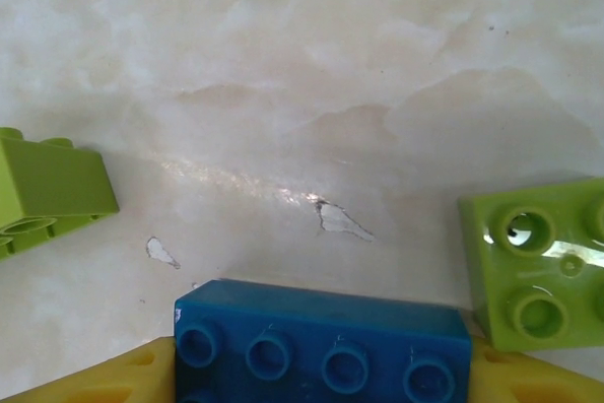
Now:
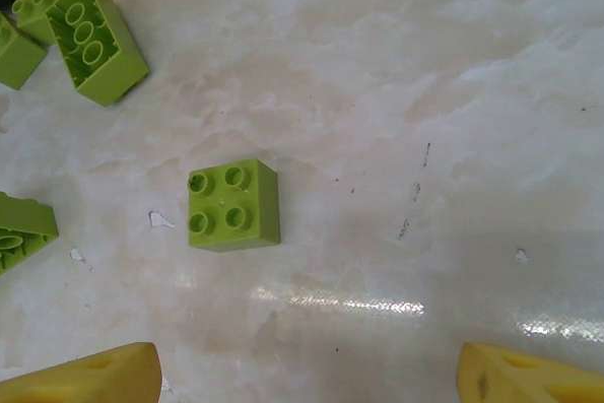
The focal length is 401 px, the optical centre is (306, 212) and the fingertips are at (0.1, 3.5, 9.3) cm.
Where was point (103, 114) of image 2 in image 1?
out of view
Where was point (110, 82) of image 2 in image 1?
out of view
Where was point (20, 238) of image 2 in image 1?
[55, 219]
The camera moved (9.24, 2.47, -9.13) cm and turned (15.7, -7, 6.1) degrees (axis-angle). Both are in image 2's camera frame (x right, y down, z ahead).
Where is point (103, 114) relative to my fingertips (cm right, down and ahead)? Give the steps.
In image 1: out of view, so can't triangulate
Depth ≈ 21.7 cm
Right of the camera ≈ -11.1 cm
Down from the camera ≈ -5.4 cm
From the fingertips = (right, down, depth) − fingertips = (-11.1, -5.4, 21.7) − (0.1, 3.5, 9.3) = (-11.2, -8.9, 12.4) cm
Between the fingers? no
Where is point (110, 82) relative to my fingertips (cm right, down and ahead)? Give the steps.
In image 1: out of view, so can't triangulate
Depth ≈ 19.8 cm
Right of the camera = (x − centre x) × depth ÷ focal length = (110 − 306) × 19.8 ÷ 401 = -9.7 cm
Down from the camera = (y − centre y) × depth ÷ focal length = (82 − 212) × 19.8 ÷ 401 = -6.4 cm
From the fingertips = (right, down, depth) − fingertips = (-9.7, -6.4, 19.8) − (0.1, 3.5, 9.3) = (-9.8, -9.9, 10.5) cm
Between the fingers? no
